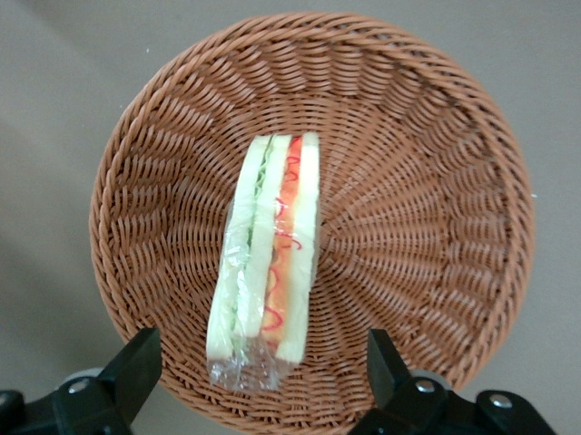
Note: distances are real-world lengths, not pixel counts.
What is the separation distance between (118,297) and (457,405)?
0.222 metres

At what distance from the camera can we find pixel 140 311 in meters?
0.257

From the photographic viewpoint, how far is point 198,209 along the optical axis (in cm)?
27.5

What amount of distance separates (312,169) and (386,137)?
73mm

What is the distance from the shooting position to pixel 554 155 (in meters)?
0.268

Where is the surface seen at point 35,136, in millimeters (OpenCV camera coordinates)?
(-207, -69, 281)

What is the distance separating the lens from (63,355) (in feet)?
1.035

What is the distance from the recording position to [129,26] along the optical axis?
263mm

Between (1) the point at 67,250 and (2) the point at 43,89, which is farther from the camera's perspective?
(1) the point at 67,250

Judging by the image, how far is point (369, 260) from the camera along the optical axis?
0.900 feet

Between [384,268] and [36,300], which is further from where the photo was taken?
[36,300]

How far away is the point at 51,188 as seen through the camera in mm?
288

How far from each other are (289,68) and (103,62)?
0.149 metres

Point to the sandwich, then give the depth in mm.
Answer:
[268,264], 185 mm

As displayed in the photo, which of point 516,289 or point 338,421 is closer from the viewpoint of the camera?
point 516,289

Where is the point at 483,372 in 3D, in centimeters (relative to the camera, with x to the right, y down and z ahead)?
(16.5, 13.1, 30.3)

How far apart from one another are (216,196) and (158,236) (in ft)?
0.182

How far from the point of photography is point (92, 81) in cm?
27.2
